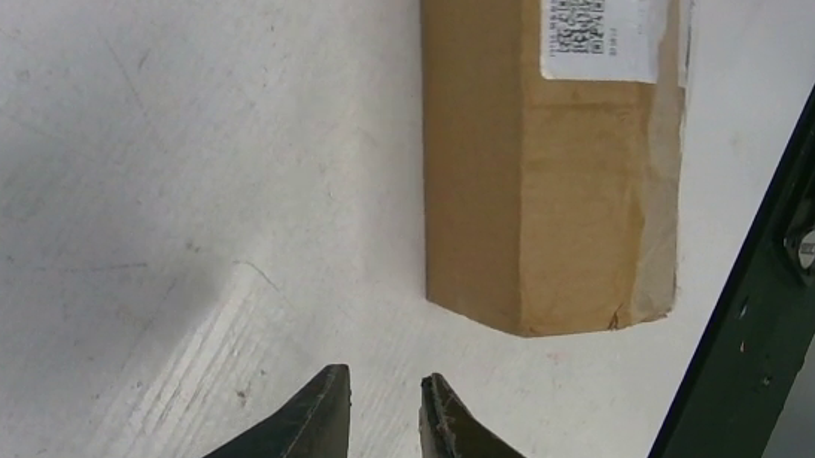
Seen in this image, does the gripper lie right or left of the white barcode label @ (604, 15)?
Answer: Left.
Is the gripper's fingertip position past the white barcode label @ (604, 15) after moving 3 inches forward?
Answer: No.
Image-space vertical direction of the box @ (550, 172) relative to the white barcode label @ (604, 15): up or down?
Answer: Down.
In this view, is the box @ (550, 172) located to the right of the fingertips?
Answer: Yes.
